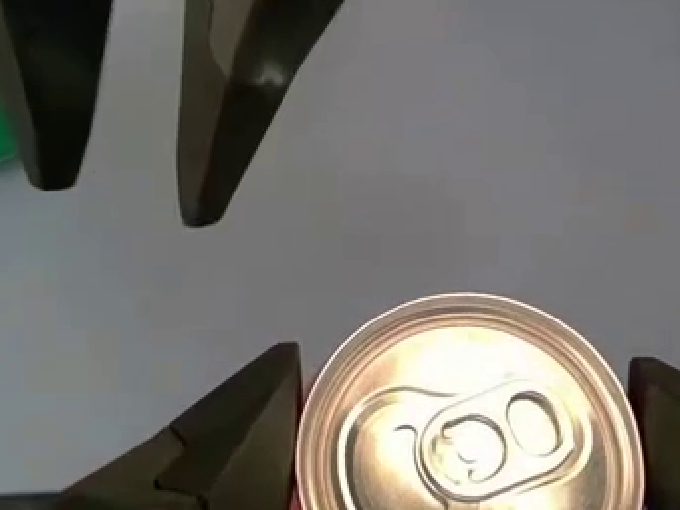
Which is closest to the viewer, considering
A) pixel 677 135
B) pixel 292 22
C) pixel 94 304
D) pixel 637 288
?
pixel 292 22

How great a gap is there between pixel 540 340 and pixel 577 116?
20.9 cm

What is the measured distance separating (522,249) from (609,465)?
0.172 meters

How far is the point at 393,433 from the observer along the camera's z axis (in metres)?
0.095

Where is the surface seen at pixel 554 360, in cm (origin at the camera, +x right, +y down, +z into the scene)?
(3.3, 1.6, 9.6)

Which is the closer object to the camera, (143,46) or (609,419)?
(609,419)

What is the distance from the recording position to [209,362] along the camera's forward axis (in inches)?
10.28

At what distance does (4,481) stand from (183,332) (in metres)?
0.086

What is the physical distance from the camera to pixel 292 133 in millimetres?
310

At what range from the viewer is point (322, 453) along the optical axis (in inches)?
3.73

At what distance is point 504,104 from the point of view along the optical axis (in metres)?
0.291

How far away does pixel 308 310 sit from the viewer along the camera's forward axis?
262 millimetres

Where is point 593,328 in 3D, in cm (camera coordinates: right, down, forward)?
(9.4, 2.7, 22.9)

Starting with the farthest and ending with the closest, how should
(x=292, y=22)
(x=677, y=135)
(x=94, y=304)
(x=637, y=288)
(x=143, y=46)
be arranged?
(x=143, y=46) → (x=94, y=304) → (x=677, y=135) → (x=637, y=288) → (x=292, y=22)

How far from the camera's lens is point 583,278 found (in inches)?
9.44

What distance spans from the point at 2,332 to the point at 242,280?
0.355 feet

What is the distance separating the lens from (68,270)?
301 millimetres

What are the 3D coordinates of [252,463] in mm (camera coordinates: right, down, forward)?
(-10, 25, 77)

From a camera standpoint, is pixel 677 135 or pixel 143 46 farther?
pixel 143 46

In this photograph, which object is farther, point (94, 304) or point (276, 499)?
point (94, 304)

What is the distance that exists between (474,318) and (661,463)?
0.035 metres

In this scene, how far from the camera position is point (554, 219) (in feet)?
0.839

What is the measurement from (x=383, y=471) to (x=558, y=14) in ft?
0.927
